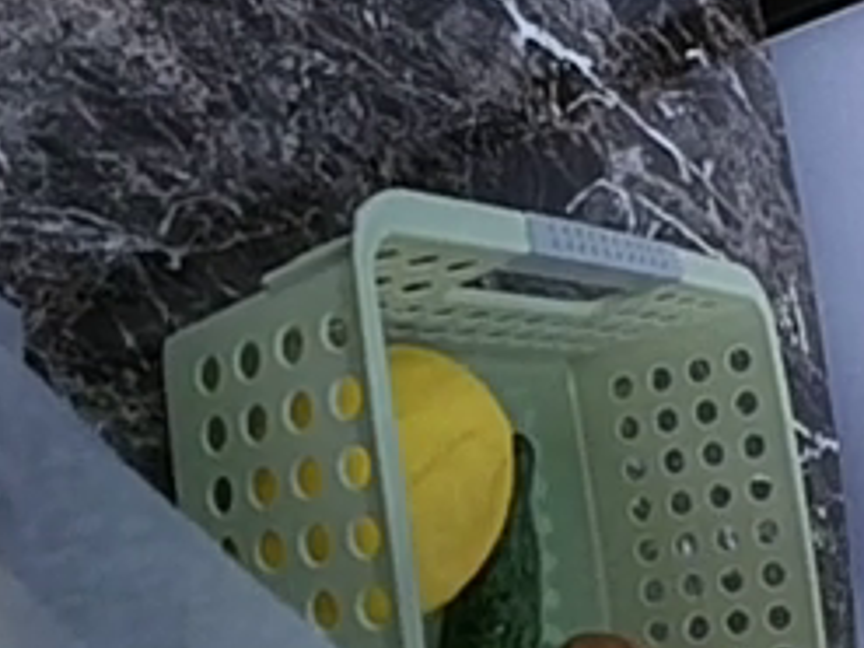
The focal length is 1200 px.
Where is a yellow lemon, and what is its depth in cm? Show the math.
Pixel: (456, 432)
Opposite edges: (444, 355), (475, 577)
Apparent size = sqrt((475 - 444)**2 + (577 - 355)**2) = 224 px
True size ~ 5.7 cm
Depth = focal length * true size / apparent size = 1200 * 5.7 / 224 = 30.5 cm
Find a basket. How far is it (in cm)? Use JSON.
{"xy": [627, 352], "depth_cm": 42.6}
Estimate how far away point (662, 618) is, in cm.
40.6
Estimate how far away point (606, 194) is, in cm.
50.2
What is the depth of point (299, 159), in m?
0.37
